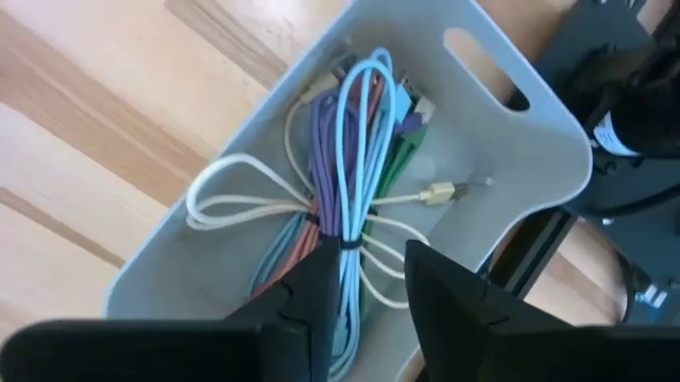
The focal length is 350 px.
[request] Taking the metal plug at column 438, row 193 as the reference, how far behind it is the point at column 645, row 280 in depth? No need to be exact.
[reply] Depth difference is 0.05 meters.
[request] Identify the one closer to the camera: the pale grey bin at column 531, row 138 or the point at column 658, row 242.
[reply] The pale grey bin at column 531, row 138.
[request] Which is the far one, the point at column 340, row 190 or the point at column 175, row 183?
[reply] The point at column 175, row 183, I'd say.
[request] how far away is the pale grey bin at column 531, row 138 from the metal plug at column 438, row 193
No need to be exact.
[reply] About 0.07 meters.
